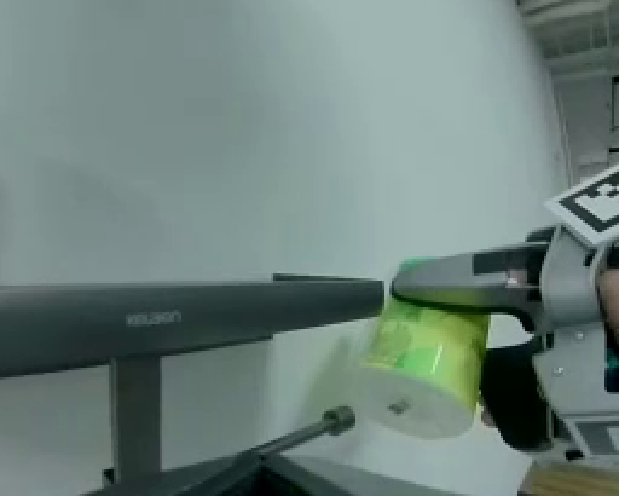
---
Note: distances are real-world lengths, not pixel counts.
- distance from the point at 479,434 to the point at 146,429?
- Roughly 30 inches
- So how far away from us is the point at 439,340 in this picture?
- Roughly 9 inches
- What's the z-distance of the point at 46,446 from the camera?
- Roughly 6 inches
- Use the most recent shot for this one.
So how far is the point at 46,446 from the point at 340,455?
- Roughly 10 inches
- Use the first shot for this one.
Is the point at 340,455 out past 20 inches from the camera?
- No
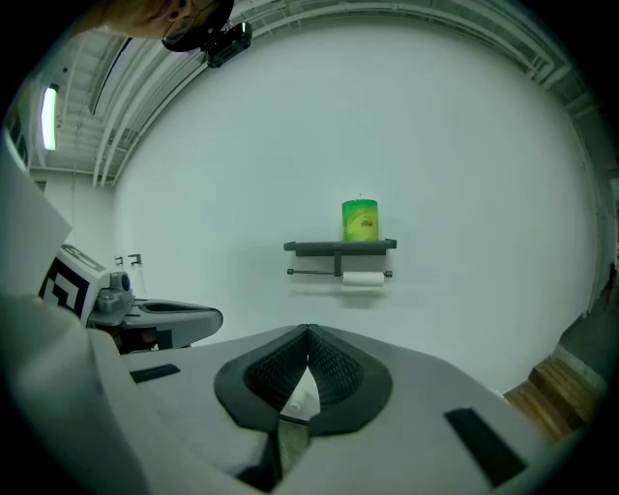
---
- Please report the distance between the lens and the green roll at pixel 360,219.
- Roughly 13 inches
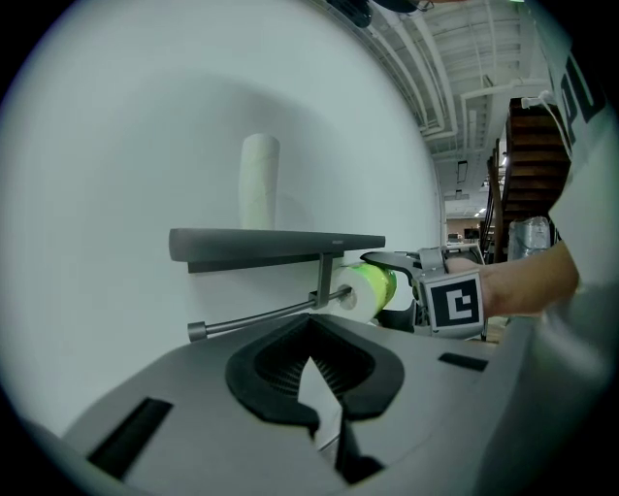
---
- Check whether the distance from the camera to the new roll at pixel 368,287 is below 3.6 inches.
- No
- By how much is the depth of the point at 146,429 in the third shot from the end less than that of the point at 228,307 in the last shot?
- 3 inches
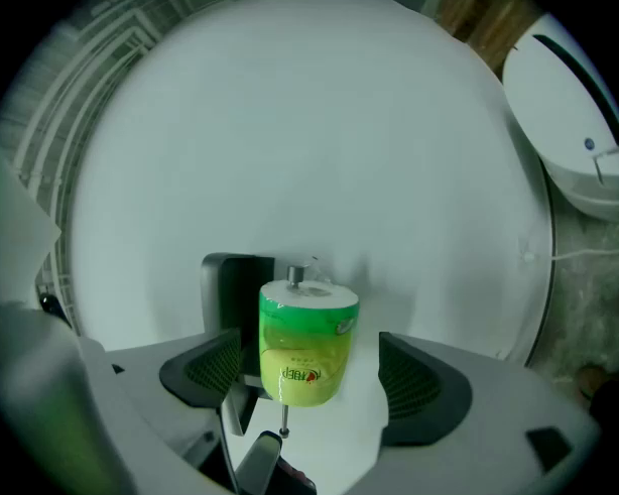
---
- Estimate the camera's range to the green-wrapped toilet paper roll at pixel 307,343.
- Roughly 4 inches
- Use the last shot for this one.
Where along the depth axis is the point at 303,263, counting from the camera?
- Roughly 8 inches
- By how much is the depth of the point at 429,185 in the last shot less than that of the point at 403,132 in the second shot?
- 6 inches
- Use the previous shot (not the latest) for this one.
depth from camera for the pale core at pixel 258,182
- Roughly 5 inches
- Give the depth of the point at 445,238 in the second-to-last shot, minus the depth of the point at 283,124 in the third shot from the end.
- 67 inches
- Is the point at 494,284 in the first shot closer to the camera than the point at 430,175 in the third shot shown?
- Yes
